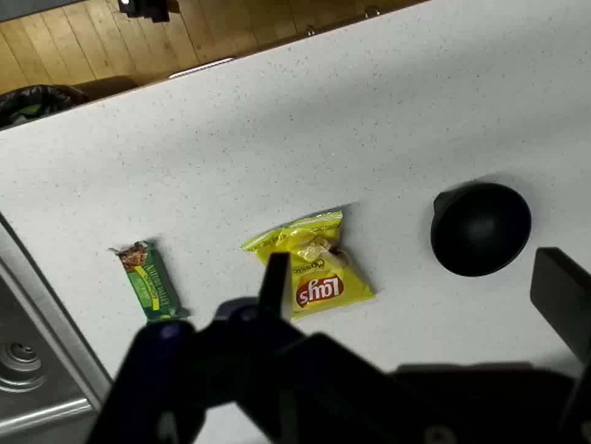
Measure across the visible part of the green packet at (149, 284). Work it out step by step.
Actual span ≈ 4.3 cm
Edge pixels: (135, 292), (167, 276)
Apparent span = √((167 - 135)² + (292 - 276)²) = 36 px
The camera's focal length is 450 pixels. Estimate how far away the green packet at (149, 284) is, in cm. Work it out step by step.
Distance from the camera = focal length · actual span / apparent span = 450 · 4.3 / 36 = 53.8 cm
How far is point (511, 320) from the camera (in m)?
0.68
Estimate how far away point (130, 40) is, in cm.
122.5
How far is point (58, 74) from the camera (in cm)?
123.6
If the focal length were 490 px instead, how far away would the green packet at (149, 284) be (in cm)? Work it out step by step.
Distance from the camera = focal length · actual span / apparent span = 490 · 4.3 / 36 = 58.5 cm
